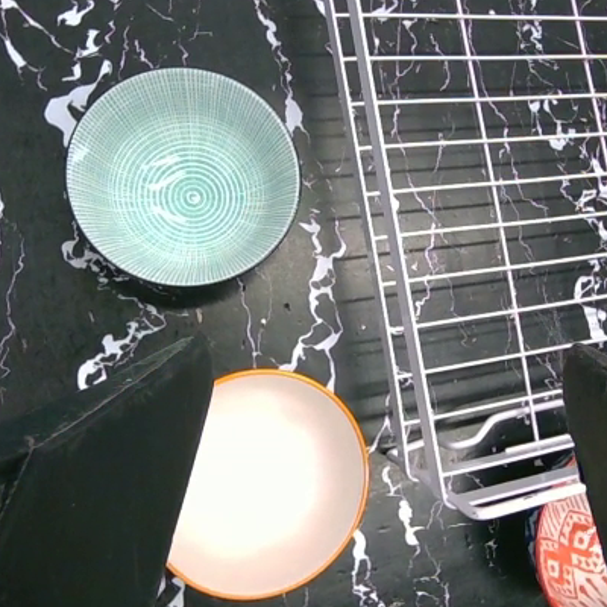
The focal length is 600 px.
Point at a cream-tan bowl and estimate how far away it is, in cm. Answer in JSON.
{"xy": [278, 480], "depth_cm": 32.7}
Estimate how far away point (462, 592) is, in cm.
37.2
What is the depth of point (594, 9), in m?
0.448
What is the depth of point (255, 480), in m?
0.324
